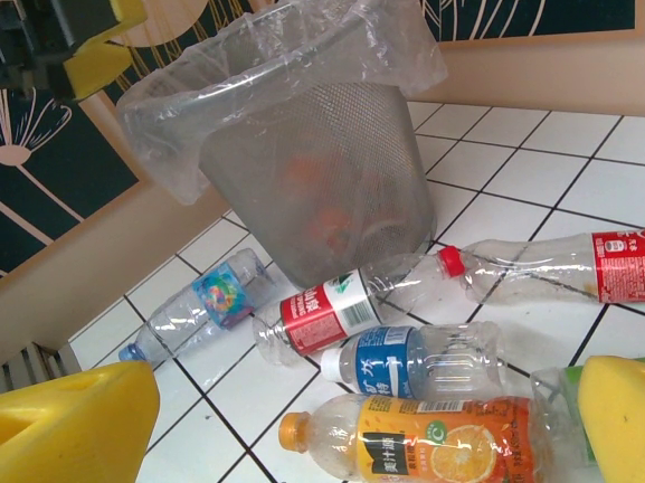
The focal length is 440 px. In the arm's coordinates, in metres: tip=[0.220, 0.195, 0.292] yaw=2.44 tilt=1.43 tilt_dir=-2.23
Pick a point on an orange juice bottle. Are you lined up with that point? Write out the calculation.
Orange juice bottle: pixel (442, 438)
Where the gripper would land if lowered straight down: below the picture
Gap right in the picture: about -0.023 m
Gap up in the picture: about 0.101 m
Picture right, in the arm's axes = (cos(yaw), sin(yaw)) = (cos(2.44), sin(2.44)) = (-0.764, 0.645)
Picture up, in the arm's axes = (-sin(yaw), cos(yaw)) = (-0.645, -0.764)
Move = gap right * picture right + gap up * picture up = -0.023 * (-0.764, 0.645) + 0.101 * (-0.645, -0.764) = (-0.048, -0.092) m
Target = tip + move = (0.220, 0.195) + (-0.048, -0.092) = (0.172, 0.103) m
Length of the move = sqrt((-0.048)^2 + (-0.092)^2) = 0.104 m
Lined up (within 0.02 m)? 0.104 >= 0.02, so no
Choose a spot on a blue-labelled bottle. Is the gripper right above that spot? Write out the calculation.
Blue-labelled bottle: pixel (391, 357)
Where the gripper would land if lowered straight down: below the picture
Gap right in the picture: about -0.051 m
Gap up in the picture: about 0.174 m
Picture right, in the arm's axes = (cos(yaw), sin(yaw)) = (cos(2.44), sin(2.44)) = (-0.764, 0.645)
Picture up, in the arm's axes = (-sin(yaw), cos(yaw)) = (-0.645, -0.764)
Move = gap right * picture right + gap up * picture up = -0.051 * (-0.764, 0.645) + 0.174 * (-0.645, -0.764) = (-0.073, -0.166) m
Target = tip + move = (0.220, 0.195) + (-0.073, -0.166) = (0.147, 0.029) m
Length of the move = sqrt((-0.073)^2 + (-0.166)^2) = 0.181 m
Lined up (within 0.02 m)? 0.181 >= 0.02, so no
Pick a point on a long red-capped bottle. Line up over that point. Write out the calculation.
Long red-capped bottle: pixel (559, 265)
Where the gripper would land if lowered straight down: below the picture
Gap right in the picture: about 0.104 m
Gap up in the picture: about 0.236 m
Picture right, in the arm's axes = (cos(yaw), sin(yaw)) = (cos(2.44), sin(2.44)) = (-0.764, 0.645)
Picture up, in the arm's axes = (-sin(yaw), cos(yaw)) = (-0.645, -0.764)
Move = gap right * picture right + gap up * picture up = 0.104 * (-0.764, 0.645) + 0.236 * (-0.645, -0.764) = (-0.232, -0.113) m
Target = tip + move = (0.220, 0.195) + (-0.232, -0.113) = (-0.012, 0.082) m
Length of the move = sqrt((-0.232)^2 + (-0.113)^2) = 0.258 m
Already lined up (within 0.02 m)? 0.258 >= 0.02, so no
